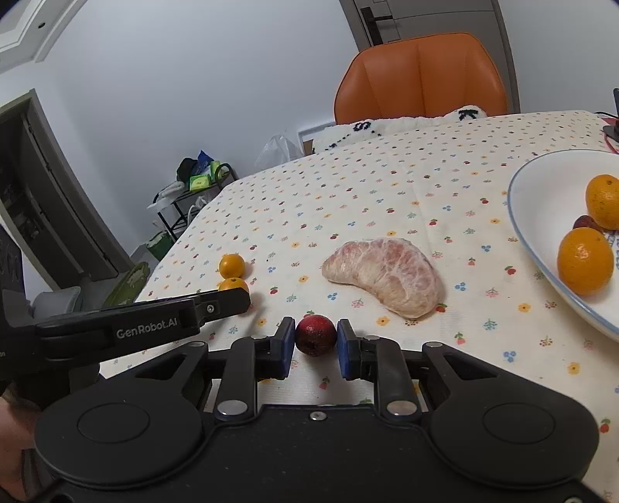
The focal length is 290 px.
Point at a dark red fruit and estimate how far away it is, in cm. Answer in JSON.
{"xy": [314, 337], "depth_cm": 13.2}
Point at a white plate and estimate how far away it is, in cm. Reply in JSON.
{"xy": [546, 189], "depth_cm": 17.0}
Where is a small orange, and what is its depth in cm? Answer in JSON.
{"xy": [233, 264], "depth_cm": 25.5}
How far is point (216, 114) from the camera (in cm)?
161.6
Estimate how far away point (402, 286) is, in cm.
17.1
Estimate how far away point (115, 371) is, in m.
0.216
